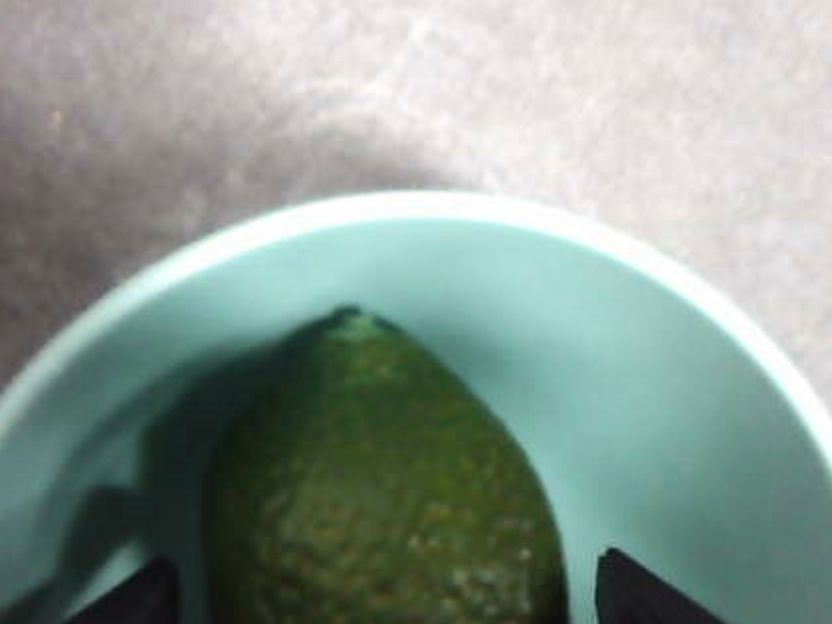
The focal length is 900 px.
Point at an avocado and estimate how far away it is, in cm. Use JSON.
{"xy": [387, 571], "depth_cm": 10.2}
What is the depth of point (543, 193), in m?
0.17
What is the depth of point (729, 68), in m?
0.18
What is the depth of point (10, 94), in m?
0.15
